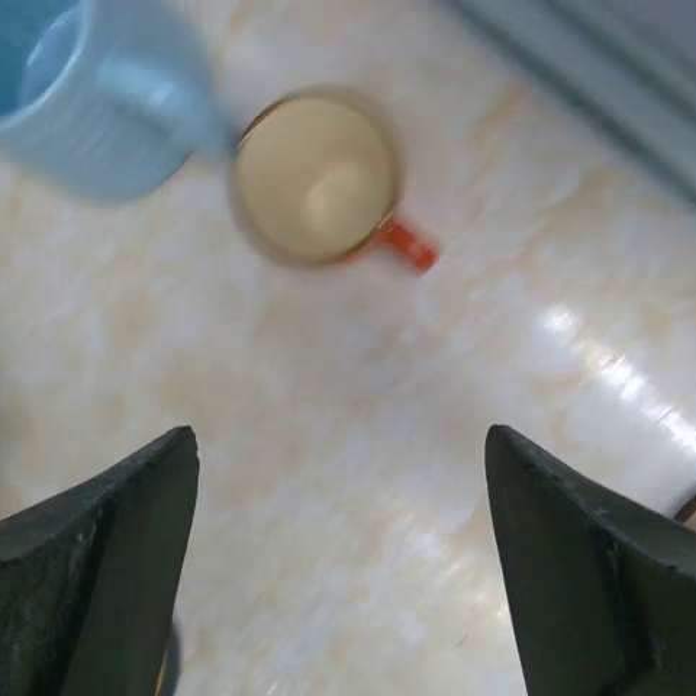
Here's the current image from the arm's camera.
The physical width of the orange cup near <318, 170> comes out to 6 centimeters.
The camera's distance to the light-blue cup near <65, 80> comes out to 22 centimeters.
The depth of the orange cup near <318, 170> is 23 centimeters.
